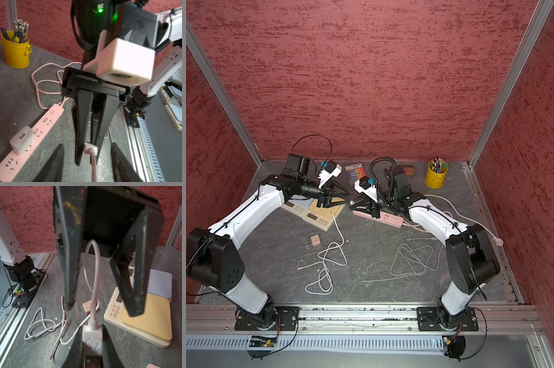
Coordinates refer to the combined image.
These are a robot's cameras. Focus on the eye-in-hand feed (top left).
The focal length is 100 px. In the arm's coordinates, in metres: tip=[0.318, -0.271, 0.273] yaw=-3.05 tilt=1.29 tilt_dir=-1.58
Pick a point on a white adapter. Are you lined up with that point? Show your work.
White adapter: at (21, 141)
Going straight down, the gripper lands at: (77, 158)
Gap right in the picture: about -0.093 m
Gap up in the picture: about 0.058 m
Picture right, in the arm's axes = (cos(yaw), sin(yaw)) = (cos(-3.05), sin(-3.05)) = (-0.996, -0.091)
Picture up, in the arm's axes = (-sin(yaw), cos(yaw)) = (0.091, -0.996)
Move = gap right * picture right + gap up * picture up = -0.093 * (-0.996, -0.091) + 0.058 * (0.091, -0.996) = (0.098, -0.049) m
New position = tip + move = (0.318, -0.271) + (0.098, -0.049) = (0.416, -0.320) m
Distance to move = sqrt(0.098^2 + (-0.049)^2) = 0.110 m
Lined up (within 0.02 m)? 0.110 >= 0.02, so no
